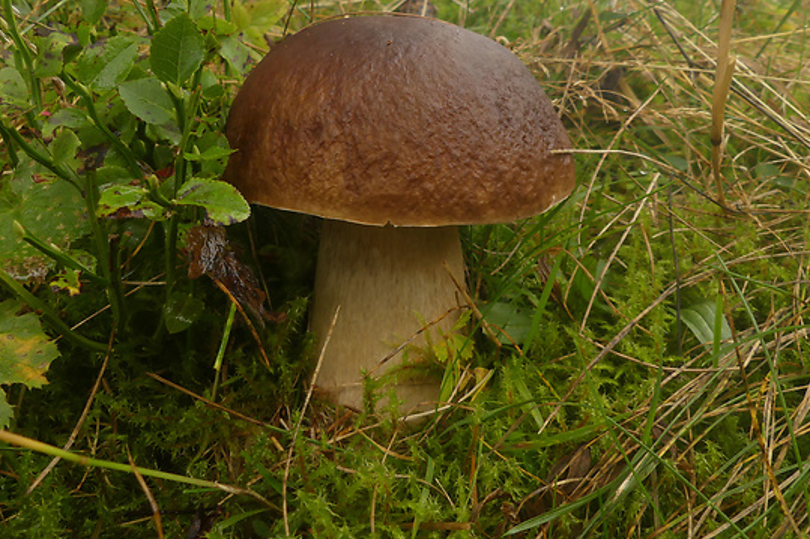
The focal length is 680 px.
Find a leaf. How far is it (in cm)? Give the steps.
Location: (178, 50)
Opposite edges: (167, 81), (187, 15)
Span in the image = √((187 − 167)² + (81 − 15)²) = 69 px
Real span ≈ 2.0 cm
Depth = focal length × real span ÷ span in the image = 680 × 2.0 ÷ 69 = 19.7 cm
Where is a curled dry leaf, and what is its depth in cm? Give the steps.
Location: (226, 269)
Opposite edges: (190, 230), (274, 322)
Span in the image = √((274 − 190)² + (322 − 230)²) = 125 px
Real span ≈ 4.0 cm
Depth = focal length × real span ÷ span in the image = 680 × 4.0 ÷ 125 = 21.8 cm
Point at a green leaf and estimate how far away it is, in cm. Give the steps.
Location: (215, 200)
Opposite edges: (182, 186), (248, 213)
Span in the image = √((248 − 182)² + (213 − 186)²) = 71 px
Real span ≈ 2.0 cm
Depth = focal length × real span ÷ span in the image = 680 × 2.0 ÷ 71 = 19.2 cm
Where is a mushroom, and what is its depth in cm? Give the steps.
Location: (392, 177)
Opposite edges: (359, 406), (405, 18)
Span in the image = √((405 − 359)² + (406 − 18)²) = 391 px
Real span ≈ 14.2 cm
Depth = focal length × real span ÷ span in the image = 680 × 14.2 ÷ 391 = 24.7 cm
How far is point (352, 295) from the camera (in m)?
0.289
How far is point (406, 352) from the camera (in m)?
0.282
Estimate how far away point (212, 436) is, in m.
0.259
